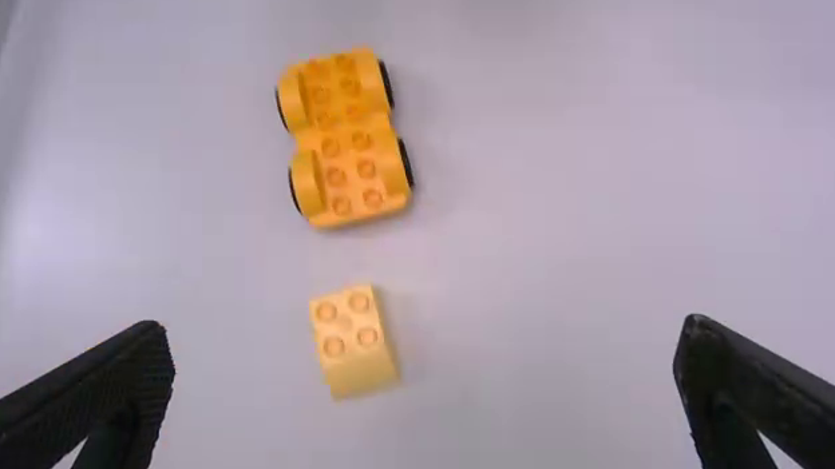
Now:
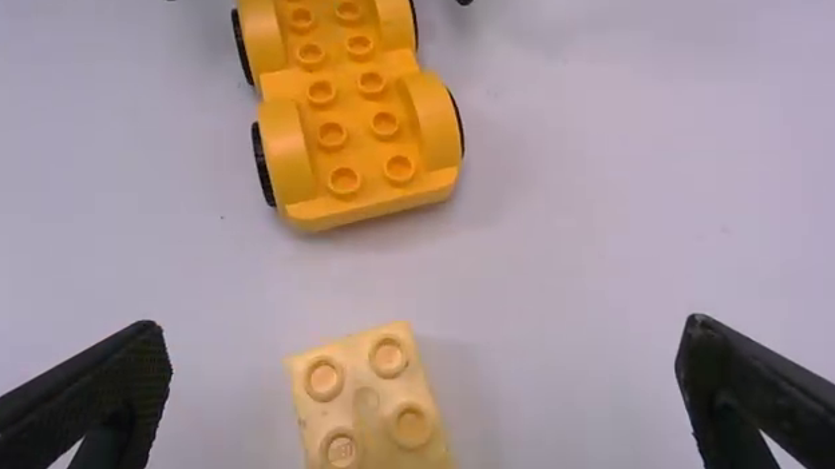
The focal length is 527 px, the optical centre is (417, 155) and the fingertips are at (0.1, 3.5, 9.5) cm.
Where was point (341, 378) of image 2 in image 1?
[335, 311]
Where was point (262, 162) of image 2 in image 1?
[293, 192]
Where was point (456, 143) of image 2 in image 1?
[403, 184]
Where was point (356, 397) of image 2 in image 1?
[342, 321]
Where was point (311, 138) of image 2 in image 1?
[321, 177]
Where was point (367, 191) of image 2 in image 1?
[353, 211]
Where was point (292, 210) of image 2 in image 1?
[312, 220]
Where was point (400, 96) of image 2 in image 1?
[374, 149]
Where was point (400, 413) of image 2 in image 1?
[363, 331]
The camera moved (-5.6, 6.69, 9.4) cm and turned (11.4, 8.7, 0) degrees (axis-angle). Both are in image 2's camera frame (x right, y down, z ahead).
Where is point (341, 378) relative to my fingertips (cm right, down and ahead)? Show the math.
Match in image 1: (335, 311)
Lens distortion: small
With the camera's turn undone = (335, 311) rotated by (-11.4, -8.7, 0) degrees = (239, 443)
Shift in x = 239 - 341 = -102 px
Pixels from centre = 239 - 417 = -178 px
Depth = (focal length × move right - pixels from centre × move ahead) / shift = (527 × (-5.6) - (-178) × 9.4) / (-102) = (-2951.2 - (-1673.2)) / (-102) = -1278 / (-102) = 12.5 cm
Right of the camera = (x - centre x) × depth / focal length = (341 - 417) × 12.5 / 527 = -1.8 cm
Down from the camera = (y - centre y) × depth / focal length = (378 - 155) × 12.5 / 527 = 5.3 cm
Offset = (right, down, depth) - fingertips = (-1.8, 5.3, 12.5) - (0.1, 3.5, 9.5) = (-1.9, 1.8, 3.0) cm
Is that point where the fingertips would close? no
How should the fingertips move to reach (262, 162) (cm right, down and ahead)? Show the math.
Match in image 1: (293, 192)
Lens distortion: small
With the camera's turn undone = (293, 192) rotated by (-11.4, -8.7, 0) degrees = (198, 305)
Shift in y = 305 - 162 = 143 px
Pixels from centre = 305 - 155 = 150 px
Depth = (focal length × move down - pixels from centre × move ahead) / shift = (527 × 6.69 - 150 × 9.4) / 143 = (3525.63 - 1410) / 143 = 2115.63 / 143 = 14.8 cm
Right of the camera = (x - centre x) × depth / focal length = (262 - 417) × 14.8 / 527 = -4.4 cm
Down from the camera = (y - centre y) × depth / focal length = (162 - 155) × 14.8 / 527 = 0.2 cm
Offset = (right, down, depth) - fingertips = (-4.4, 0.2, 14.8) - (0.1, 3.5, 9.5) = (-4.5, -3.3, 5.3) cm
Is that point where the fingertips would close? no
